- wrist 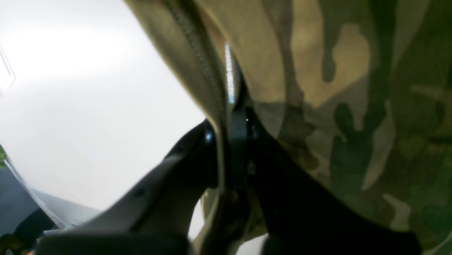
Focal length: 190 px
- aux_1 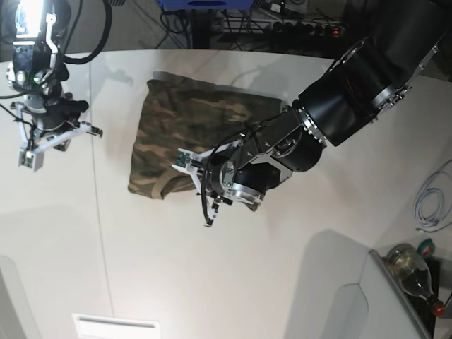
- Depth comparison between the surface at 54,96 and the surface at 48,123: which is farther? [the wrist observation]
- the surface at 48,123
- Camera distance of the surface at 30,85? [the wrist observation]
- 9.9 inches
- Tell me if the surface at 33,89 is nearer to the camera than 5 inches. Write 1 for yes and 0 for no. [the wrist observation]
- 0
